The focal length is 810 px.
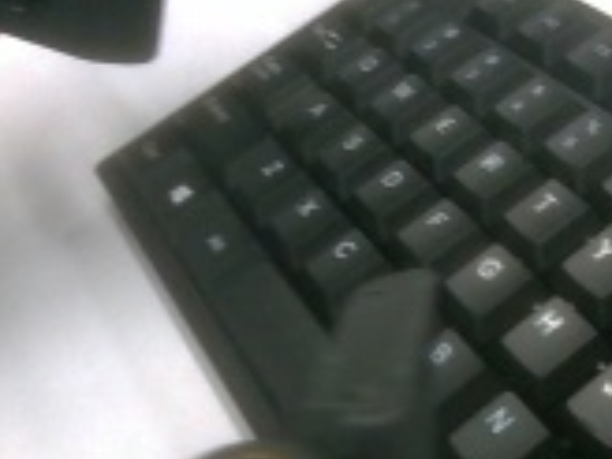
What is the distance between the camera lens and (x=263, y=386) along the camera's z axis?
168 mm

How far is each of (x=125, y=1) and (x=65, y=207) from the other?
0.408ft

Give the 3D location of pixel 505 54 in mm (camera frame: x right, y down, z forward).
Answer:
(50, -44, 199)

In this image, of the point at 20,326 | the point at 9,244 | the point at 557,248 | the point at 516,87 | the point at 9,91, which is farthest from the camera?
the point at 9,91

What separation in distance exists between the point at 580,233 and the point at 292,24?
158mm

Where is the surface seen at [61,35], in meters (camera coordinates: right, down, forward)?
(-0.040, -0.033, 0.153)

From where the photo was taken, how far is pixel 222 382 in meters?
0.19

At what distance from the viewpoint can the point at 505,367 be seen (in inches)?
5.77

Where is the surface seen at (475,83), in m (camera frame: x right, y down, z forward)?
(0.041, -0.035, 0.196)

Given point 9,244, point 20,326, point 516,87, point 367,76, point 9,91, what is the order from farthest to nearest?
point 9,91
point 9,244
point 20,326
point 367,76
point 516,87

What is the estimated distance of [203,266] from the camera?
19.6cm

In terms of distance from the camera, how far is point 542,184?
0.555 ft

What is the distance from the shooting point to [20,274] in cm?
25.0

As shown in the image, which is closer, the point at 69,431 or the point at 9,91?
the point at 69,431

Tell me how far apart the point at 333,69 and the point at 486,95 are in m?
0.05

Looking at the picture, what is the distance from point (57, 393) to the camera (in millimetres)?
213

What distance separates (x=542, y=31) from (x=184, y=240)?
10.1 cm

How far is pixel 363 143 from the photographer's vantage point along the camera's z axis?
0.20m

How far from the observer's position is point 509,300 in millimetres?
151

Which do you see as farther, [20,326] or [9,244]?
[9,244]

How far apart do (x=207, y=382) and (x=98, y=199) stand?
85mm

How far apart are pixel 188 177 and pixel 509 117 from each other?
8.5cm
